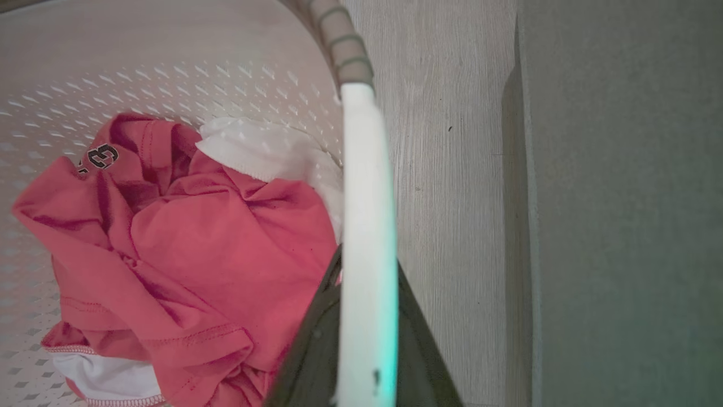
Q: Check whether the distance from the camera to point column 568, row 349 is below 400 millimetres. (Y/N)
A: Y
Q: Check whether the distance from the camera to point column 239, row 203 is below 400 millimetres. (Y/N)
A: Y
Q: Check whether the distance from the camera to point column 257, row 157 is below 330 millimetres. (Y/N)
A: Y
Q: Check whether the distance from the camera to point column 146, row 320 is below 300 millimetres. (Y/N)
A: Y
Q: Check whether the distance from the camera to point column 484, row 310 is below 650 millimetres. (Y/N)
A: Y
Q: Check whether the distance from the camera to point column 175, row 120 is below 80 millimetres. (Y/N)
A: N
